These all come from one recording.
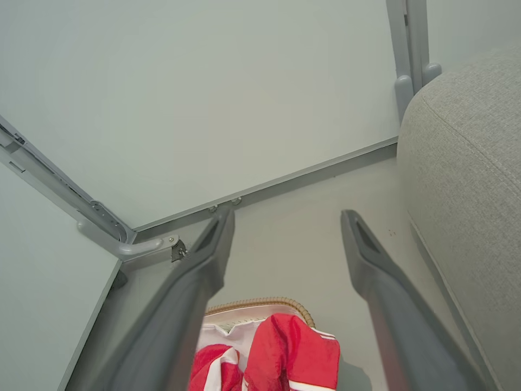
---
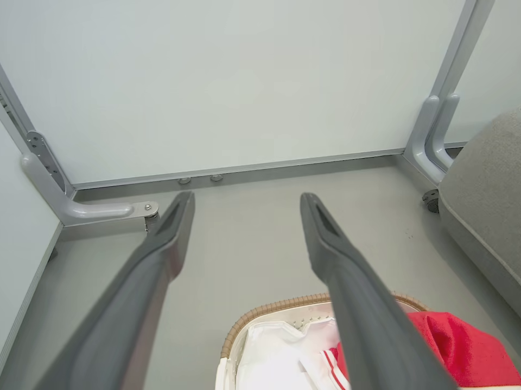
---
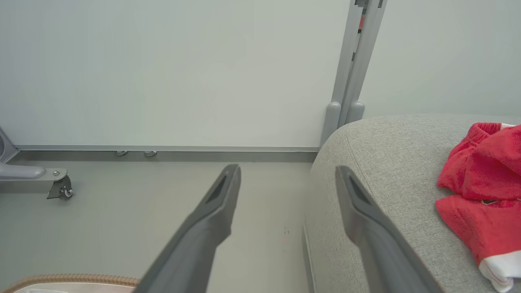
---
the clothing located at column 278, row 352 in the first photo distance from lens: 33.8 centimeters
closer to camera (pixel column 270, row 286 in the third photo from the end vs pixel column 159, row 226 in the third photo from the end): Pixel column 270, row 286 in the third photo from the end
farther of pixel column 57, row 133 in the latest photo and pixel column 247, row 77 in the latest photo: Pixel column 57, row 133 in the latest photo
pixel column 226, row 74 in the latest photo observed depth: 60.1 centimeters
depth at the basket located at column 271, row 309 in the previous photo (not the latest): 37.0 centimeters
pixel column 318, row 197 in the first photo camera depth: 77.9 centimeters
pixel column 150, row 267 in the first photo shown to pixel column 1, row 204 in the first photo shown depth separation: 28.8 centimeters
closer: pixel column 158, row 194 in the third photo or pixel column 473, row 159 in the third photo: Pixel column 473, row 159 in the third photo
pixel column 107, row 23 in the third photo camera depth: 53.4 centimeters
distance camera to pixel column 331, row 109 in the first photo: 65.9 centimeters
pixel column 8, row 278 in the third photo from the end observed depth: 58.9 centimeters
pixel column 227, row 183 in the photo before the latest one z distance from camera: 78.2 centimeters
